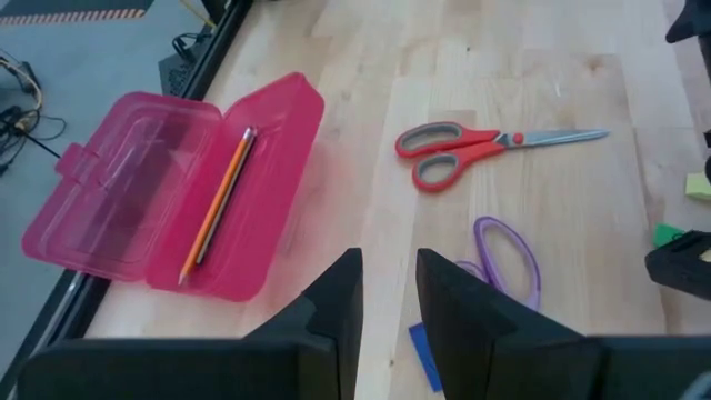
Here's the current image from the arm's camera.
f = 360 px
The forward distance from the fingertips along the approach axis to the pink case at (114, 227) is 251 millimeters.
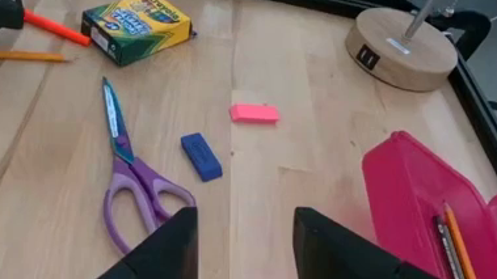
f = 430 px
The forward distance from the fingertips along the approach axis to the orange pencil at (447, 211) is 249 millimeters.
